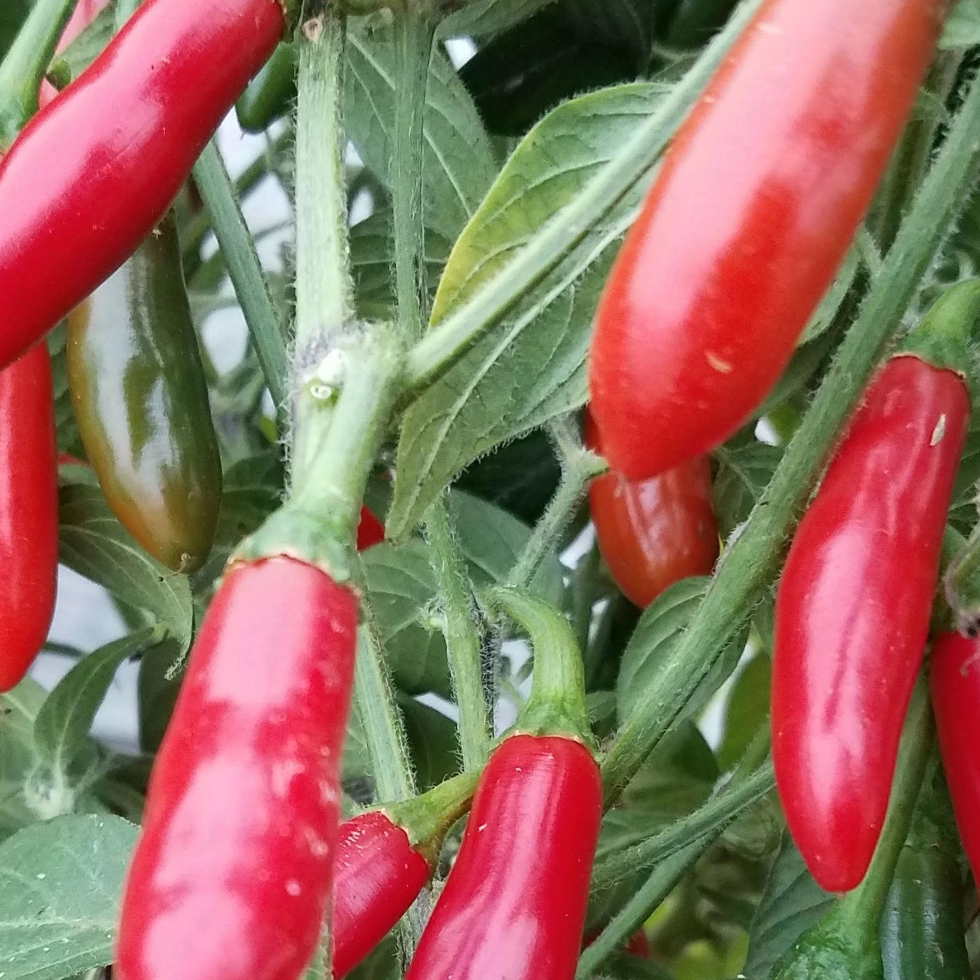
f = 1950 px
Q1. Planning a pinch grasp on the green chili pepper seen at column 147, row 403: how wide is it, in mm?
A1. 20

